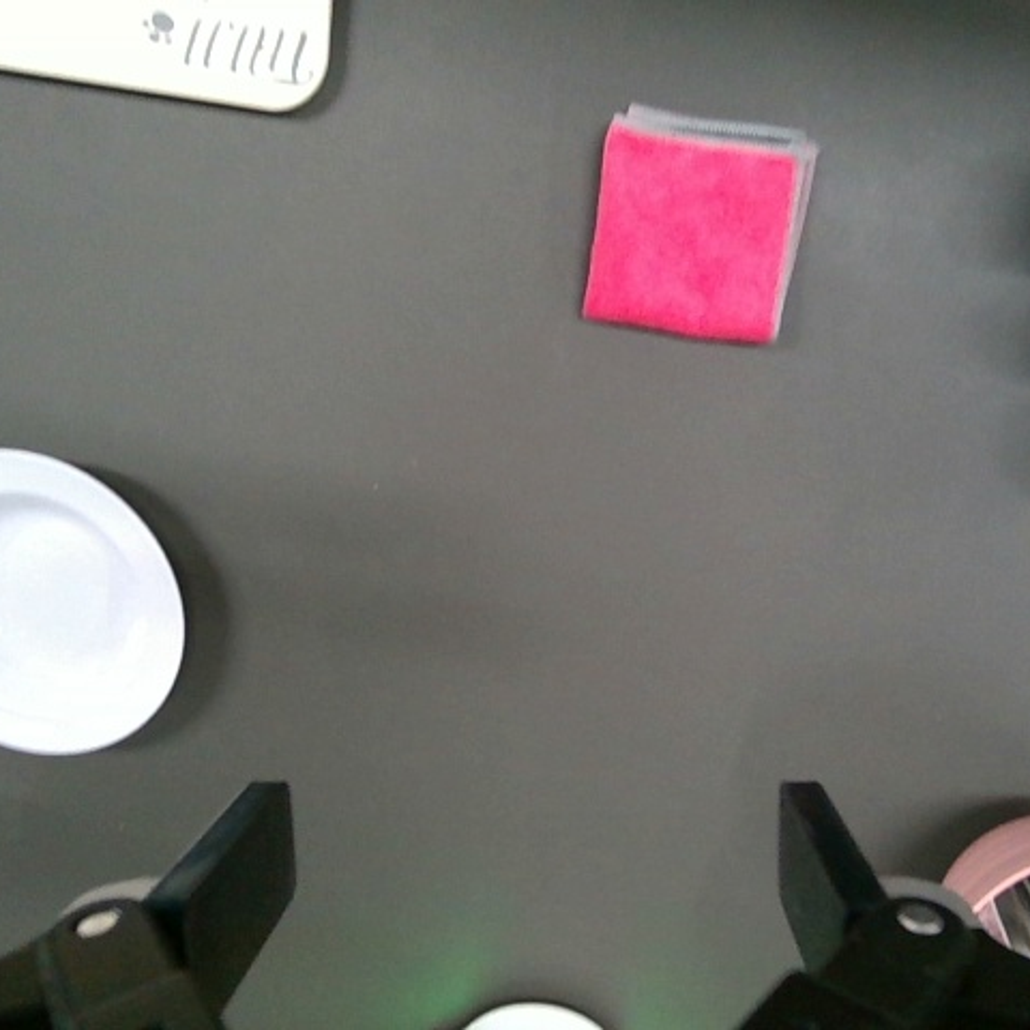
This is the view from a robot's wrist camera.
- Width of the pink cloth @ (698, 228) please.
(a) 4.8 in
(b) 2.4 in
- (a)
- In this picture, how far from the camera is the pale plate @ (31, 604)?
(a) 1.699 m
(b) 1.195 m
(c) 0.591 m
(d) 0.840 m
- (c)
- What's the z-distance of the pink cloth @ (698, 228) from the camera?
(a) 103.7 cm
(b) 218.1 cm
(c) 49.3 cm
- (c)
